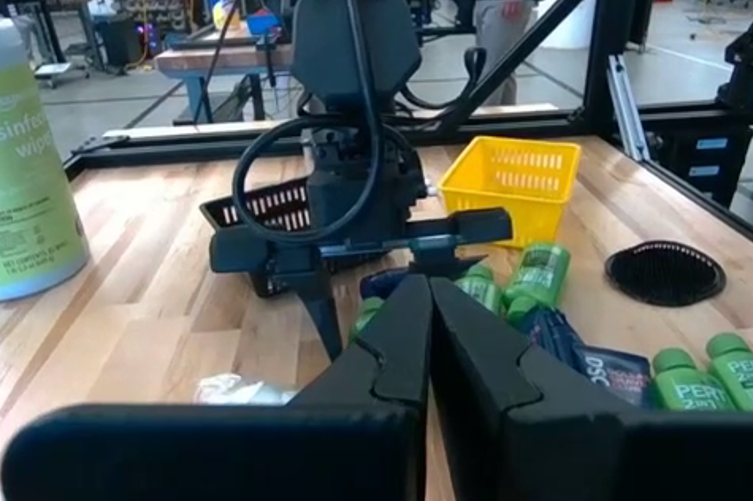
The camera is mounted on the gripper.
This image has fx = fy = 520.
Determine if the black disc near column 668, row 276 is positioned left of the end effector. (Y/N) N
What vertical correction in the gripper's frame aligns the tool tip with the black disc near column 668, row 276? In the gripper's own frame, the vertical correction needed to align with the black disc near column 668, row 276 is 12.7 centimetres down.
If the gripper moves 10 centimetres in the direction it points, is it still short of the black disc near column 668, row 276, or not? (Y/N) Y
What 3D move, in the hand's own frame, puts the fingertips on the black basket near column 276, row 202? Using the gripper's own axes, the move from the fingertips to the black basket near column 276, row 202 is 11.3 centimetres to the left, 9.5 centimetres down and 36.9 centimetres forward.
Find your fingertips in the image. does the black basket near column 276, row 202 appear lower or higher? The black basket near column 276, row 202 is higher in the image.
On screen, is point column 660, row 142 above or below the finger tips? In the photo, point column 660, row 142 is above the finger tips.
